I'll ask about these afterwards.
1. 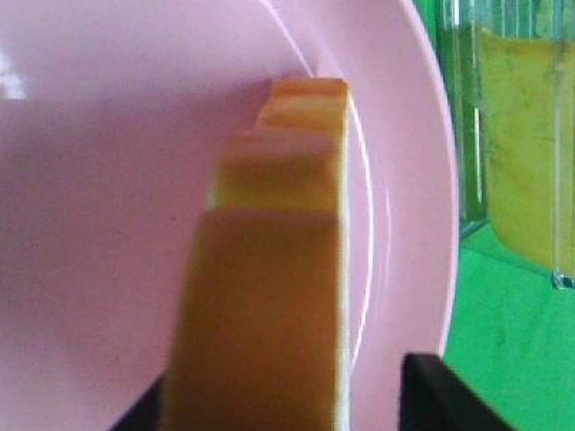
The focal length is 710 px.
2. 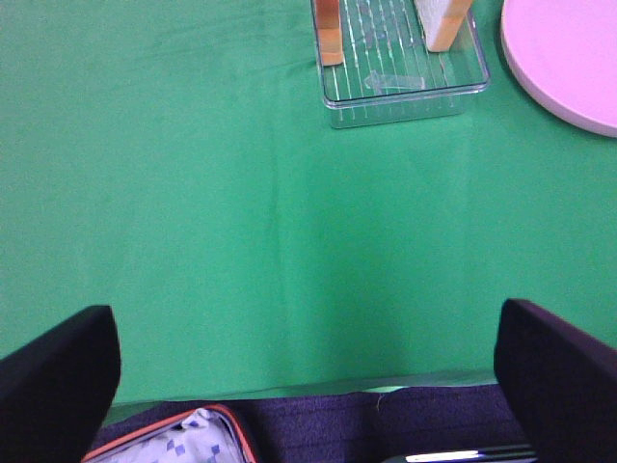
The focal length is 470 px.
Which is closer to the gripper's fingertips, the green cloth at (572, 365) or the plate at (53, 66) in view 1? The plate
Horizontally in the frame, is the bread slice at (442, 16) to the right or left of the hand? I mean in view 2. Right
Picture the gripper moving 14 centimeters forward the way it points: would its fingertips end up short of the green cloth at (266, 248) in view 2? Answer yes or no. Yes
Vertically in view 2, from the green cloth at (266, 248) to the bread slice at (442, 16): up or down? Up
